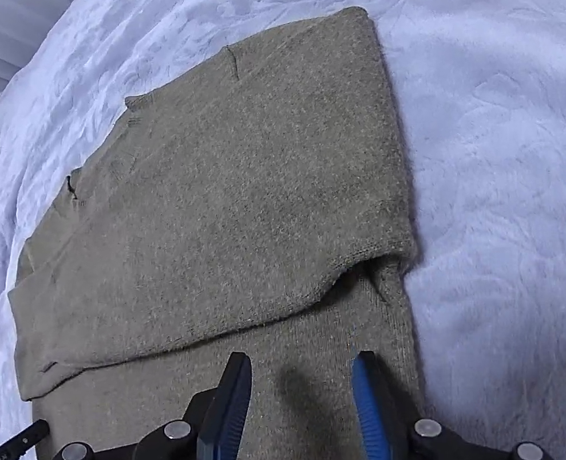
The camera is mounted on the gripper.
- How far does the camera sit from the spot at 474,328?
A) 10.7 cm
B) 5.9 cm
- A) 10.7 cm
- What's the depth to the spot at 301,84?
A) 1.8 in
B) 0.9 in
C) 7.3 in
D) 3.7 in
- C) 7.3 in
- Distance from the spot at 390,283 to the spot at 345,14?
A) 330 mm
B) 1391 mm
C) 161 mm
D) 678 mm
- C) 161 mm
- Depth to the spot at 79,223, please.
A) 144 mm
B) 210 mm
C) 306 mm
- C) 306 mm
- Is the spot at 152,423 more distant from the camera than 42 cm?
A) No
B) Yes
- A) No
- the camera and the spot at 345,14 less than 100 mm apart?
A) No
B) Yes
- A) No
